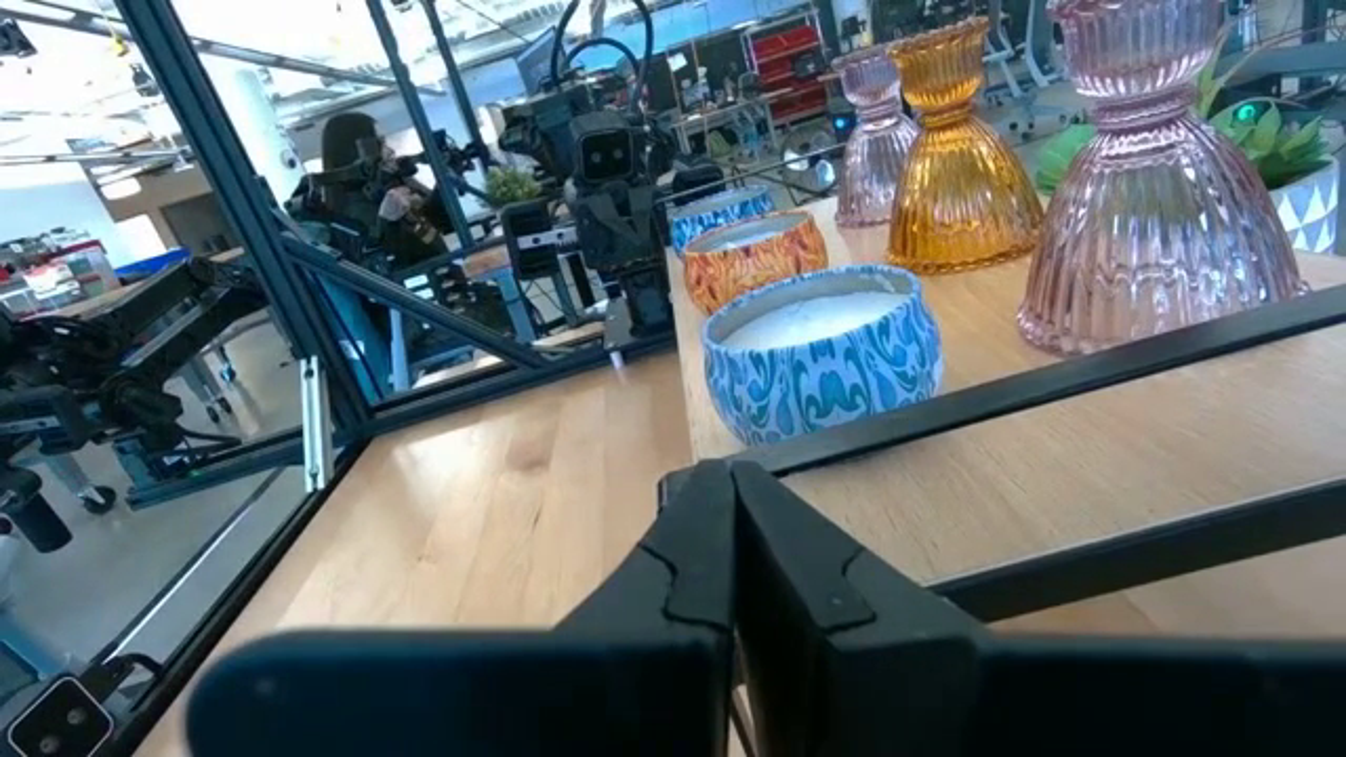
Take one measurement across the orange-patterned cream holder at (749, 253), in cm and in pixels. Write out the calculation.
Real size ≈ 5.8 cm
Edge pixels: (686, 282), (817, 228)
Size in the image = √((817 − 686)² + (282 − 228)²) = 142 px
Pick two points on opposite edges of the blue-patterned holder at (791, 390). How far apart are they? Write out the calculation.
Real size ≈ 5.6 cm
Edge pixels: (708, 379), (932, 319)
Size in the image = √((932 − 708)² + (379 − 319)²) = 232 px
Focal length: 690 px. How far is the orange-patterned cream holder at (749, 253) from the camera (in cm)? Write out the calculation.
Distance = focal length × real size ÷ size in the image = 690 × 5.8 ÷ 142 = 28.2 cm
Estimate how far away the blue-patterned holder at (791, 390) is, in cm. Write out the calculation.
Distance = focal length × real size ÷ size in the image = 690 × 5.6 ÷ 232 = 16.7 cm
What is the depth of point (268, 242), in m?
0.690
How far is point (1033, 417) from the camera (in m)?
0.168
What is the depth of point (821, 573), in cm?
7.0
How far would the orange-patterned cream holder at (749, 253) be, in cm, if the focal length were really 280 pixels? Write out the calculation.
Distance = focal length × real size ÷ size in the image = 280 × 5.8 ÷ 142 = 11.4 cm
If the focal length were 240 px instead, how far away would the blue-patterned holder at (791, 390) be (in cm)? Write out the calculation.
Distance = focal length × real size ÷ size in the image = 240 × 5.6 ÷ 232 = 5.8 cm
